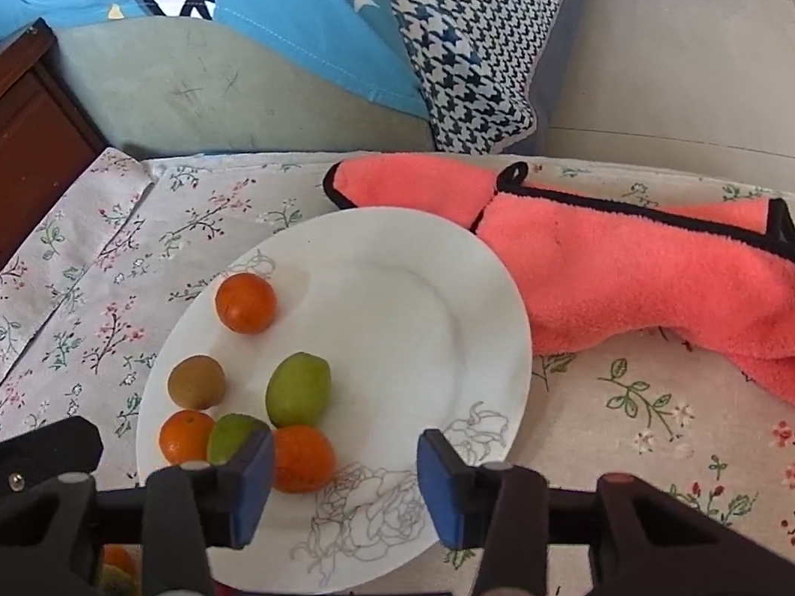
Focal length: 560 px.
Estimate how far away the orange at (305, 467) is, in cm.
23.9
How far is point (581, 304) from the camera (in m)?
0.217
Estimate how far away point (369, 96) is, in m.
0.353
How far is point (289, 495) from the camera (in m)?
0.239
